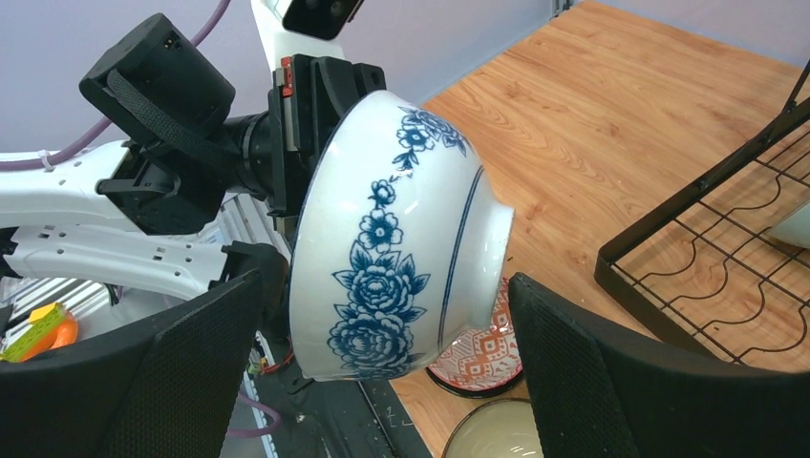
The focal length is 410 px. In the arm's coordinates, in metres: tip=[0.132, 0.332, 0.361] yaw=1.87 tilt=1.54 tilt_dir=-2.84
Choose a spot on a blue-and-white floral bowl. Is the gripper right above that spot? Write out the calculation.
Blue-and-white floral bowl: pixel (406, 221)
Going straight down, the gripper lands at: (484, 437)
Gap right in the image ≈ 0.018 m (measured in the arm's xy plane; from this camera angle, the point appears left of the landing spot)
Gap up in the image ≈ -0.002 m
Image right, in the arm's axes = (cos(yaw), sin(yaw)) = (cos(1.87), sin(1.87)) = (-0.295, 0.956)
Image up, in the arm's axes = (-sin(yaw), cos(yaw)) = (-0.956, -0.295)
Move = gap right × image right + gap up × image up = 0.018 × (-0.295, 0.956) + (-0.002) × (-0.956, -0.295) = (-0.003, 0.018) m
Target = tip + move = (0.132, 0.332) + (-0.003, 0.018) = (0.129, 0.350) m
Distance to move = √((-0.003)² + 0.018²) = 0.018 m
Lined up (within 0.02 m)? 0.018 < 0.02, so yes
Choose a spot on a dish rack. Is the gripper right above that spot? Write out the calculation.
Dish rack: pixel (707, 281)
Going straight down, the gripper lands at: (484, 437)
Gap right in the image ≈ 0.250 m
Gap up in the image ≈ 0.153 m
Image right, in the arm's axes = (cos(yaw), sin(yaw)) = (cos(1.87), sin(1.87)) = (-0.295, 0.956)
Image up, in the arm's axes = (-sin(yaw), cos(yaw)) = (-0.956, -0.295)
Move = gap right × image right + gap up × image up = 0.250 × (-0.295, 0.956) + 0.153 × (-0.956, -0.295) = (-0.220, 0.194) m
Target = tip + move = (0.132, 0.332) + (-0.220, 0.194) = (-0.088, 0.526) m
Distance to move = √((-0.220)² + 0.194²) = 0.293 m
Lined up (within 0.02 m)? 0.293 ≥ 0.02, so no
